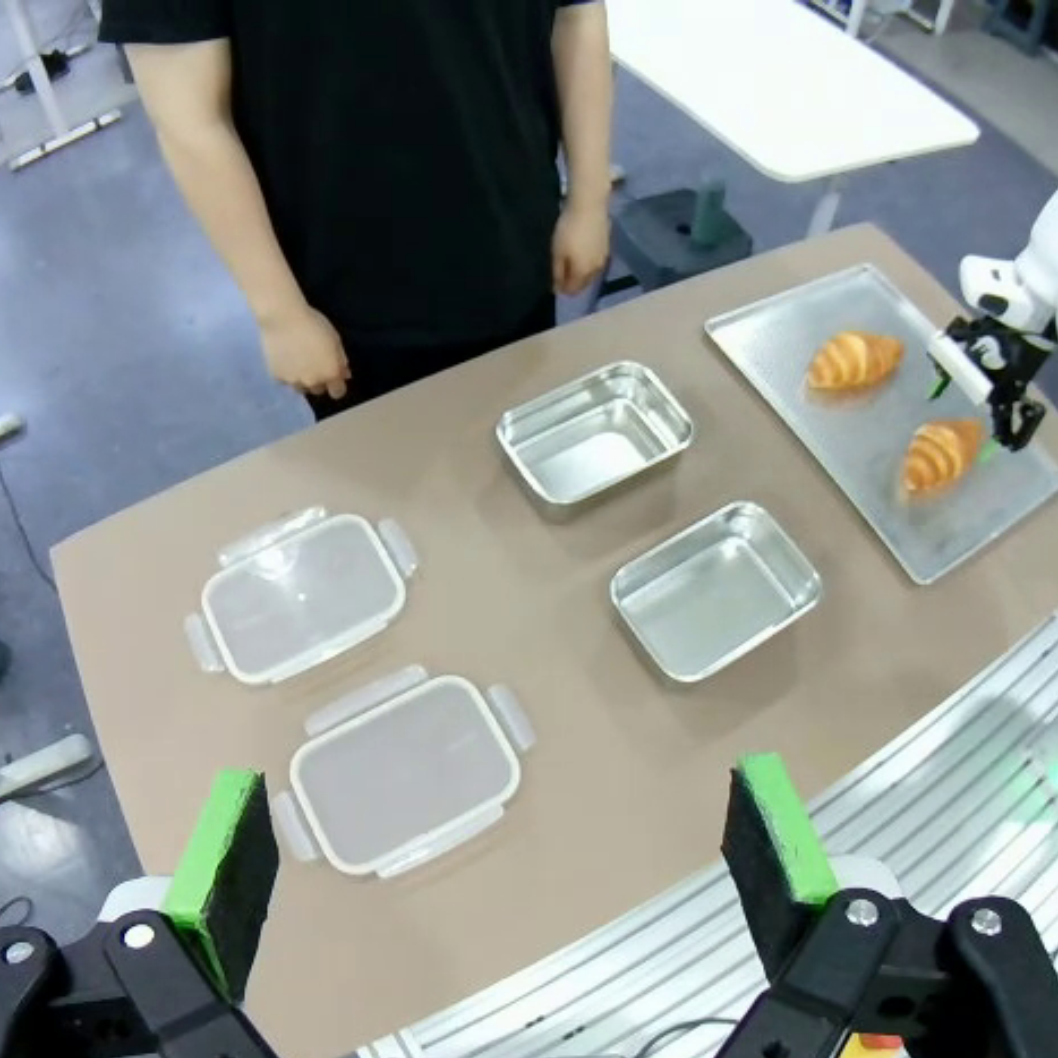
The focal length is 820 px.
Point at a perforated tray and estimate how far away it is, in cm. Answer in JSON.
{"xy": [859, 436], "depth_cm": 88.7}
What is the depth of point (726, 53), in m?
1.335
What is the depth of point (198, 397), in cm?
206.1
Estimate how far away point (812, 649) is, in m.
0.764
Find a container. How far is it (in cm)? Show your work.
Pixel: (714, 590)
Edge pixels: (679, 536), (753, 647)
Span in the image = sqrt((753 - 679)^2 + (647 - 536)^2) = 133 px
Real span ≈ 13.0 cm
Depth = focal length * real span / span in the image = 820 * 13.0 / 133 = 80.2 cm
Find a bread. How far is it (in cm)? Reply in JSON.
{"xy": [855, 361], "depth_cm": 88.7}
